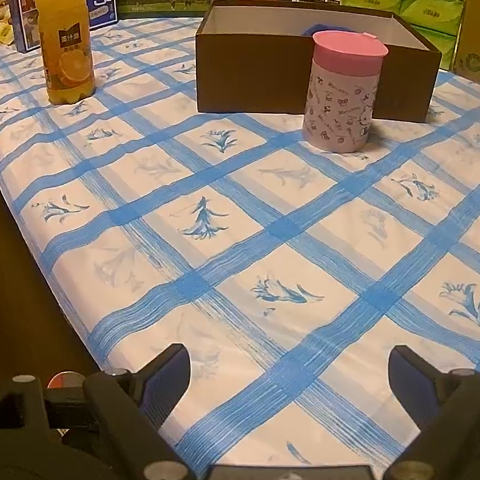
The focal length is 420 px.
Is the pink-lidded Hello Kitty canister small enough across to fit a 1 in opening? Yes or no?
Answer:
no
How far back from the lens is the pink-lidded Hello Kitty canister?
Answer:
17.3 in
